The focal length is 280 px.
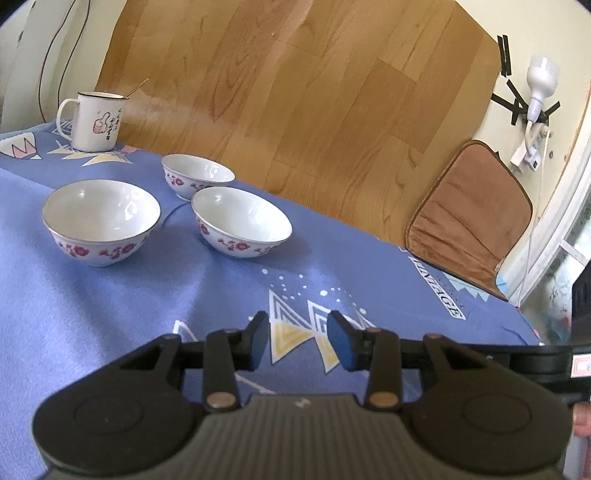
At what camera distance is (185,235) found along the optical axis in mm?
231

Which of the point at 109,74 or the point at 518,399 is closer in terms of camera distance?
the point at 518,399

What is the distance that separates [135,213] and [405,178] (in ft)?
1.624

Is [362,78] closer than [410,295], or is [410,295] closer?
[410,295]

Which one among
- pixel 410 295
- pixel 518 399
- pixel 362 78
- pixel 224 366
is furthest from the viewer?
pixel 362 78

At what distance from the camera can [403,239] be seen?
0.558m

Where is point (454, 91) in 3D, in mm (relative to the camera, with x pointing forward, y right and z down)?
(419, 305, -325)

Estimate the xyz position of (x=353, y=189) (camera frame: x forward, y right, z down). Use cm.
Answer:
(52.3, 10.0, -12.5)

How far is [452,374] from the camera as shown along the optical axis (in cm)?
6.3

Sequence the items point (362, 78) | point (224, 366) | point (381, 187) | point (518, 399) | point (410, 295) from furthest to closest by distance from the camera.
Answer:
point (381, 187), point (362, 78), point (410, 295), point (224, 366), point (518, 399)

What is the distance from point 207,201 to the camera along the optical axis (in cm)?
24.1

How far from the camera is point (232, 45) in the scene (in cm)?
36.4

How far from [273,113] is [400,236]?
35.4cm

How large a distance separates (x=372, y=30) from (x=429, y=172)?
0.312 m

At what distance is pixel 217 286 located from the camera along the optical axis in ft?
0.646

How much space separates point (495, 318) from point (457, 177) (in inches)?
11.93

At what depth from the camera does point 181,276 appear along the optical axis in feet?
0.611

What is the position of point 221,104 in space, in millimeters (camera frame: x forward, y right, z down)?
(420, -143, -263)

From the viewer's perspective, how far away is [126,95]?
0.373 m

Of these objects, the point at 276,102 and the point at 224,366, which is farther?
the point at 276,102

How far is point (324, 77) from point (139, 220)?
1.308 ft

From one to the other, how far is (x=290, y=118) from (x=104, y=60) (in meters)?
0.406

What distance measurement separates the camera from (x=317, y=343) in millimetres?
195
